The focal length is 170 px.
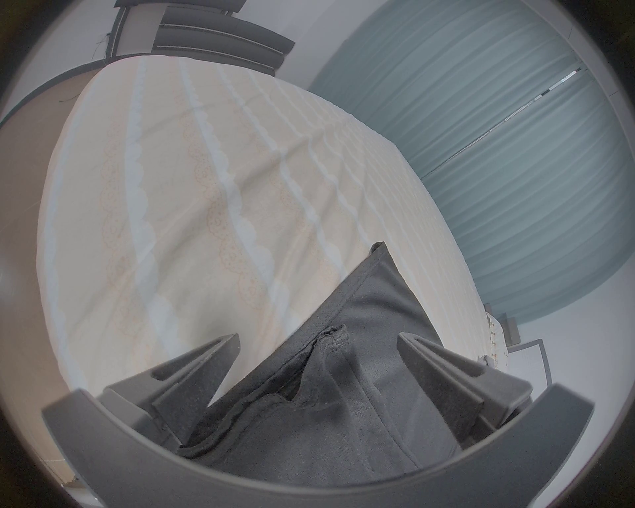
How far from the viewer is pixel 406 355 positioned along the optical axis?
7.8cm

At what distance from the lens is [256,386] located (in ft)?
0.277

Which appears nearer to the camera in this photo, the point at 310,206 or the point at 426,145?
the point at 310,206

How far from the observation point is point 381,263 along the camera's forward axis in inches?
8.19

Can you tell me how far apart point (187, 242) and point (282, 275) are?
0.242 feet

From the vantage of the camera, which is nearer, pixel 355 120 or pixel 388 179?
pixel 388 179

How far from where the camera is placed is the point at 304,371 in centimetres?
10.3

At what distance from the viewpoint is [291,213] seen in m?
0.168

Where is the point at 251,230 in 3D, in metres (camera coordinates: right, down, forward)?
(-0.054, -0.020, 0.134)

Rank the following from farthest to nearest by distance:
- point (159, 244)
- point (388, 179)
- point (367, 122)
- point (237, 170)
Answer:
point (367, 122) → point (388, 179) → point (237, 170) → point (159, 244)

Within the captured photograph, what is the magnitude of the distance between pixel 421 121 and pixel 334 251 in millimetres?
1651

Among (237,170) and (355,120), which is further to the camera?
(355,120)

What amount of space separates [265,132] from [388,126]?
162.3cm

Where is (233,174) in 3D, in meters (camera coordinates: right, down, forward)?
(-0.076, -0.073, 0.139)

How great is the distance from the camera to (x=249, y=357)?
9.5cm

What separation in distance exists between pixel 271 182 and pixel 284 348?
154mm

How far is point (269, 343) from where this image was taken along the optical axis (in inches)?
4.21

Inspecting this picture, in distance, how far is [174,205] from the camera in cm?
9.9

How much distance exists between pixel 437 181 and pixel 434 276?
127.0 centimetres

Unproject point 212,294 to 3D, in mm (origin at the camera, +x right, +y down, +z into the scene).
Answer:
(-67, 26, 98)

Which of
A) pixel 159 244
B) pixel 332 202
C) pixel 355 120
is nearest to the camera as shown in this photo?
pixel 159 244

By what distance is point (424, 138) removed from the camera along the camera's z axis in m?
1.108

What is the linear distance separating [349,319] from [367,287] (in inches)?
1.77
